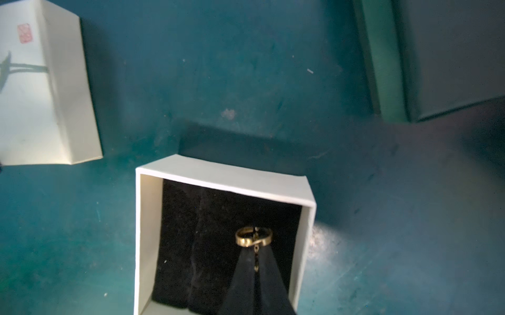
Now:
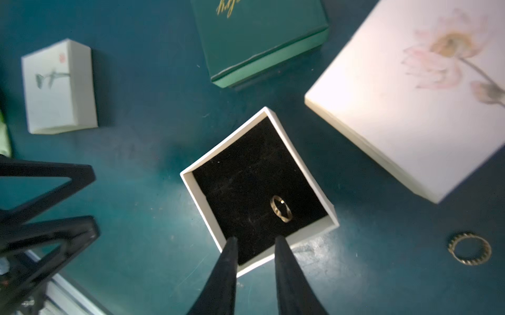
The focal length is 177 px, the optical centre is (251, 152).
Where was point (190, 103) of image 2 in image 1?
[294, 134]
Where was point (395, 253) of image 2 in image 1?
out of view
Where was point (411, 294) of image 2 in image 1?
out of view
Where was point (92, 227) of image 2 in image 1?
moved
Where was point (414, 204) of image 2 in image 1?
out of view
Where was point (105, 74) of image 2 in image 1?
[116, 69]
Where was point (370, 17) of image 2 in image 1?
out of view
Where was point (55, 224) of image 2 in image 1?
moved
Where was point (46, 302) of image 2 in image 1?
out of view
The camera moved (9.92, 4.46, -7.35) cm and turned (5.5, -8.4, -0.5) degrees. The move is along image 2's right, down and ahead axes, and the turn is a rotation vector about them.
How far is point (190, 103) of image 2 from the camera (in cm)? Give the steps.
In image 1: (294, 134)
Lens distortion: small
Without the rotation = (294, 134) rotated by (-5.5, 8.4, 0.5) degrees = (323, 151)
Shift in x = 323 - 190 = 133 px
Pixels from centre = 323 - 251 = 72 px
Depth = (focal length * move right - pixels from centre * move ahead) / shift = (177 * 9.92 - 72 * (-7.35)) / 133 = (1755.84 - (-529.2)) / 133 = 2285.04 / 133 = 17.2 cm
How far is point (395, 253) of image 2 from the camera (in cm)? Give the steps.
In image 1: out of view, so can't triangulate
Estimated depth: about 12.7 cm
